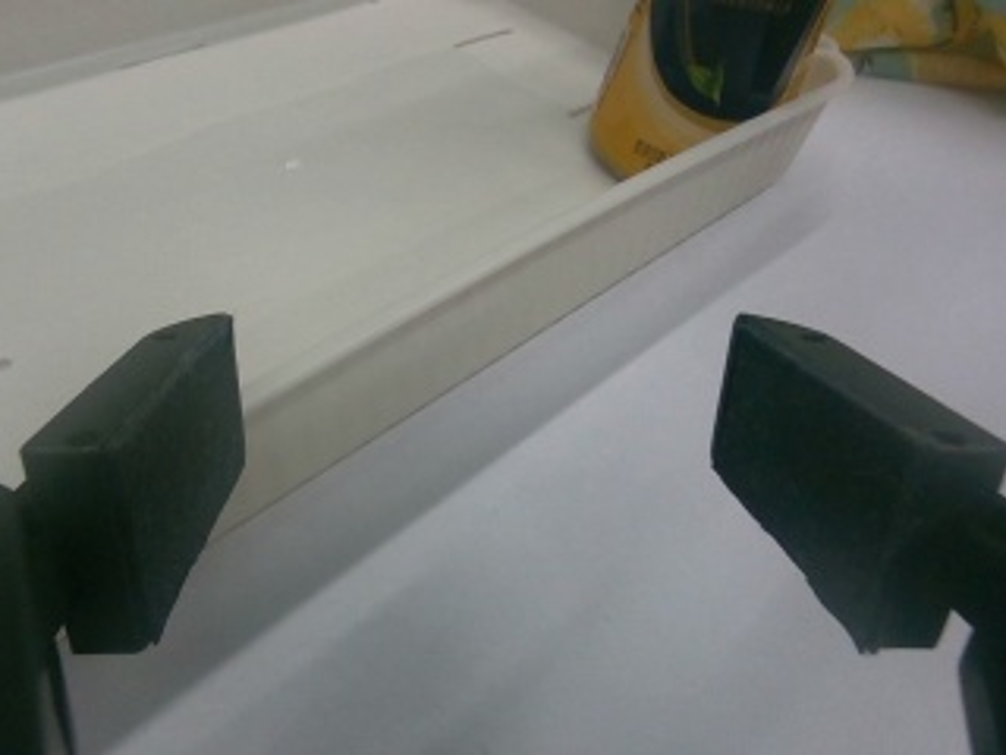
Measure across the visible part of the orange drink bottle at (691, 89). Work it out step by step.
Real span ≈ 5.8 cm
Edge pixels: (602, 89), (800, 89)
Span in the image = 800 − 602 = 198 px
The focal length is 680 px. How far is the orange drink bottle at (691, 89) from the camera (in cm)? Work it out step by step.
Distance = focal length × real span / span in the image = 680 × 5.8 / 198 = 19.9 cm
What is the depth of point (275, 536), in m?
0.135
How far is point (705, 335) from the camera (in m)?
0.185
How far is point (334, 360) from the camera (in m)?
0.121
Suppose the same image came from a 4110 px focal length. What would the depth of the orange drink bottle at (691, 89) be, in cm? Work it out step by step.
Distance = focal length × real span / span in the image = 4110 × 5.8 / 198 = 120.4 cm
